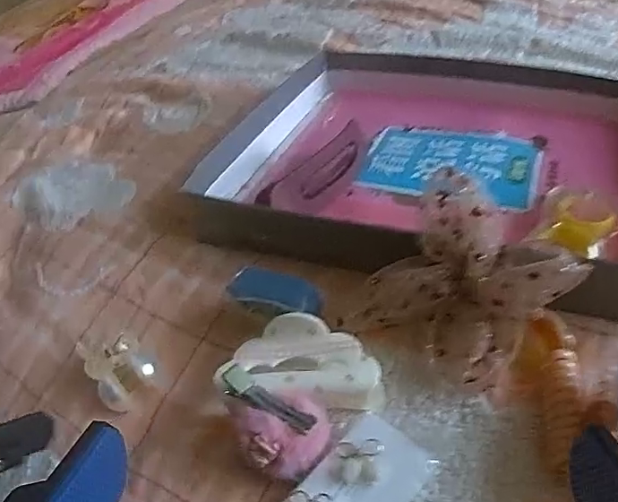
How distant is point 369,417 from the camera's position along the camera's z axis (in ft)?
0.762

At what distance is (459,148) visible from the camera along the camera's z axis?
0.381m

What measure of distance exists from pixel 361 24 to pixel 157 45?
28.6 centimetres

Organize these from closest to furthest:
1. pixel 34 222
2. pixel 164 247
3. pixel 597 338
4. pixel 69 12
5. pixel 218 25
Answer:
pixel 597 338 → pixel 164 247 → pixel 34 222 → pixel 218 25 → pixel 69 12

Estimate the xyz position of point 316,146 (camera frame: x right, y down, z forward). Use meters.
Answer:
(0.005, -0.080, 0.420)

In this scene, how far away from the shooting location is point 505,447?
220 mm

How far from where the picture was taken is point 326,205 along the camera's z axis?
355 mm

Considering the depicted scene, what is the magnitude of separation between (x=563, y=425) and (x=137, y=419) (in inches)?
8.13

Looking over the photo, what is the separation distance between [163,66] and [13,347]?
1.376ft

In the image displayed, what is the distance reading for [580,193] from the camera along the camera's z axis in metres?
0.307

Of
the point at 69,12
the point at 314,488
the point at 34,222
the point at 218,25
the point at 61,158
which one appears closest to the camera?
the point at 314,488

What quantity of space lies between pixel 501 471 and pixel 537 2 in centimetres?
63.4

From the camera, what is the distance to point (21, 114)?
615 millimetres

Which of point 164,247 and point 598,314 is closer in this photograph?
point 598,314

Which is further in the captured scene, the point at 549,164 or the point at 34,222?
the point at 34,222

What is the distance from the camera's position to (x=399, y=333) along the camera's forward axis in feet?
0.880

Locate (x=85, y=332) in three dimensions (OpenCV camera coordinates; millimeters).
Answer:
(-137, 48, 314)

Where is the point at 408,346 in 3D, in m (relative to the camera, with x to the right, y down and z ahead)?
(0.049, 0.047, 0.264)

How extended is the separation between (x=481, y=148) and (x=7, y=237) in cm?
38.1

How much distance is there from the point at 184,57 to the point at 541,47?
413 mm

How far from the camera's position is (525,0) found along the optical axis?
638mm

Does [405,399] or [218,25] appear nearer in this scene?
[405,399]

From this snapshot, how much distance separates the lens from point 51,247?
378 mm
